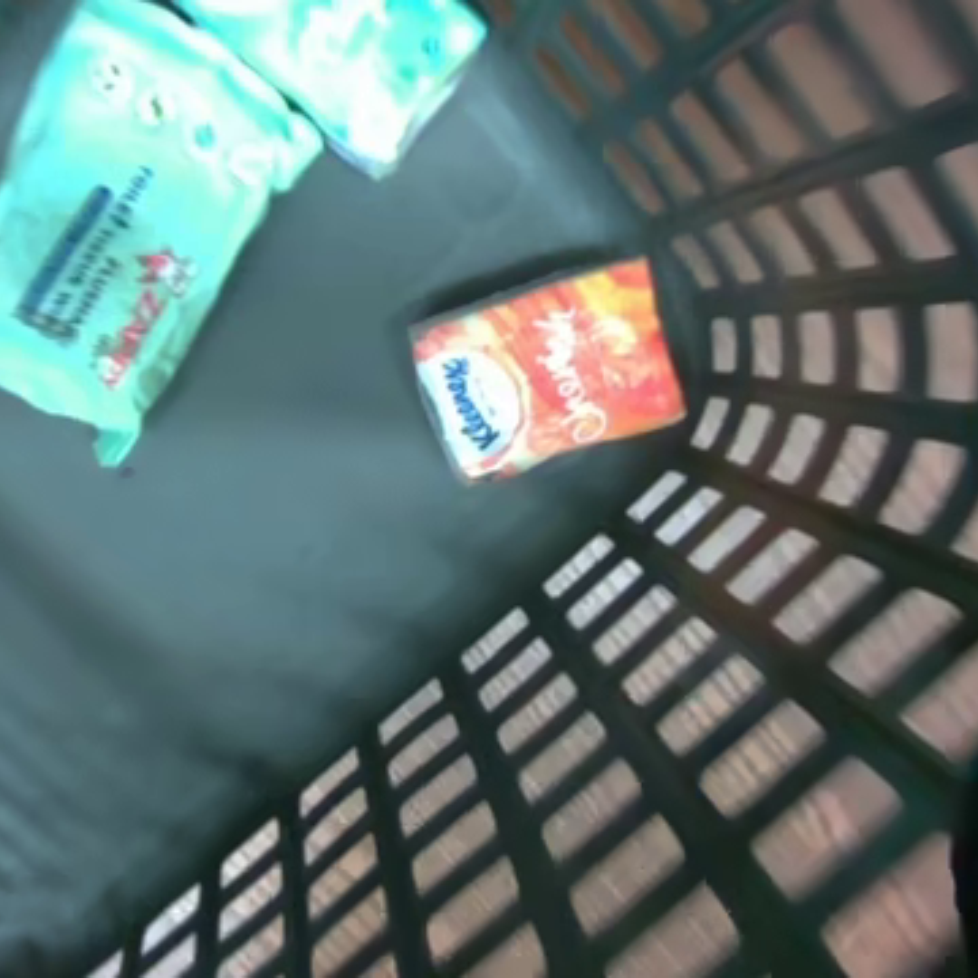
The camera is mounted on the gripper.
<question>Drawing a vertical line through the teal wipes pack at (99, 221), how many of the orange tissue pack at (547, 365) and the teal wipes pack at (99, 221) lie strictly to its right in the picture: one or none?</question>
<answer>one</answer>
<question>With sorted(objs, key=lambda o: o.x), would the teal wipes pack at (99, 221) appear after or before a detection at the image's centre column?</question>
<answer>before</answer>
